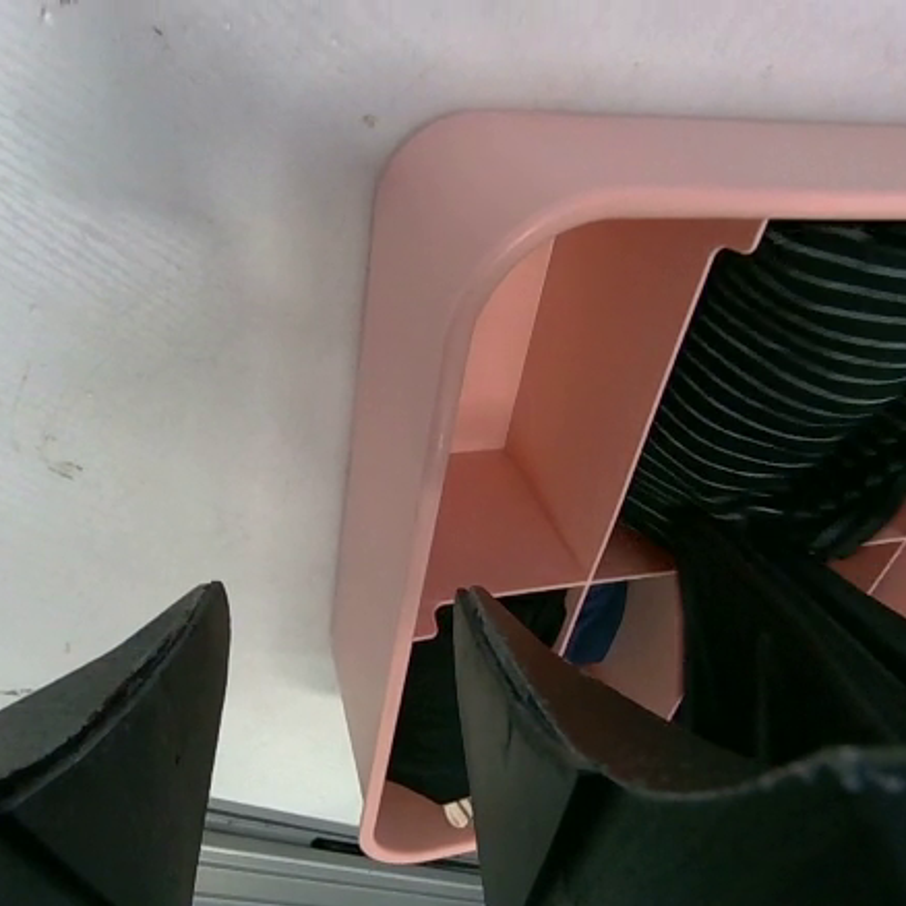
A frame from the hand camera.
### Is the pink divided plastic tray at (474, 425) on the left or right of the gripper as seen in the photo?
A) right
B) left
A

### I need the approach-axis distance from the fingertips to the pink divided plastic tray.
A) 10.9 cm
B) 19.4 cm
A

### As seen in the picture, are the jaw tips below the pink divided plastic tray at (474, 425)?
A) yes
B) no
A

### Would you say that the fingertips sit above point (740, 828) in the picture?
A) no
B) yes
B

